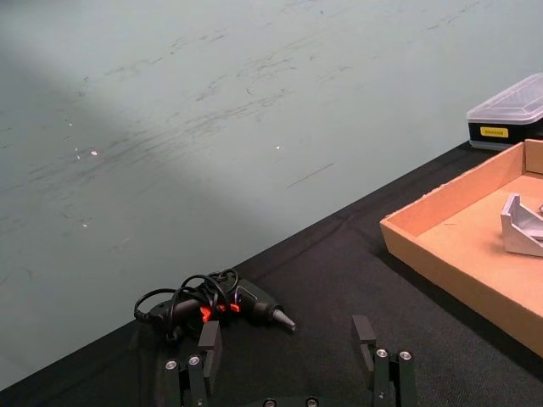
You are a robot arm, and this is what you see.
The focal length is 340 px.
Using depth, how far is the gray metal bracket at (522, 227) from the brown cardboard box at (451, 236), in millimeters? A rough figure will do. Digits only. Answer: 60
